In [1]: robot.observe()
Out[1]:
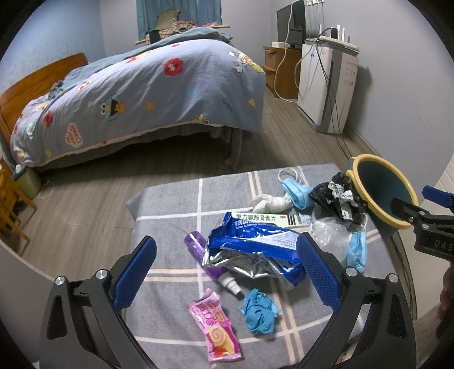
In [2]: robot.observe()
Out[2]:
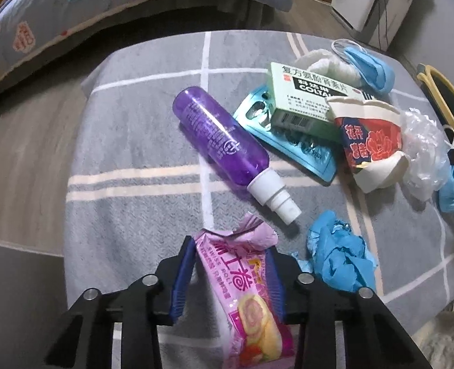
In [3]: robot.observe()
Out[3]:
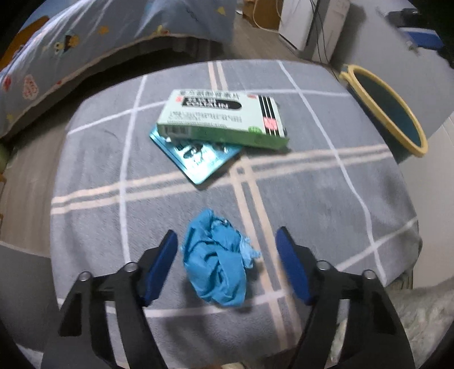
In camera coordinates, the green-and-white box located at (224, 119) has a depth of 16.3 cm.
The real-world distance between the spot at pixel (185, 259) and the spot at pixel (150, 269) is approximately 3.9 cm.
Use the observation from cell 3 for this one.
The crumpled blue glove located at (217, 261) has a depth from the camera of 10.4 cm.
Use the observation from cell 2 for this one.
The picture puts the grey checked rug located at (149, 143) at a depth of 16.3 cm.
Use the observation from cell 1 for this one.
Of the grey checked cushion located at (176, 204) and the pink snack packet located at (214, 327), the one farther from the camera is the grey checked cushion.
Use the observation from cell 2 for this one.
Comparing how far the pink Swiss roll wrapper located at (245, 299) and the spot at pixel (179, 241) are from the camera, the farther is the spot at pixel (179, 241).
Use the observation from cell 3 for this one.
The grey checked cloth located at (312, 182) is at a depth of 16.9 cm.
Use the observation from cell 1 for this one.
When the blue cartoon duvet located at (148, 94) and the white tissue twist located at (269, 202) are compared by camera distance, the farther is the blue cartoon duvet.
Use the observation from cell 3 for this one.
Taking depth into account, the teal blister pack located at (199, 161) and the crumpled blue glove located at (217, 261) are 9.8 cm apart.
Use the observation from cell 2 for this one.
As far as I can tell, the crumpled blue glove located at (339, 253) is 10.5 cm from the camera.
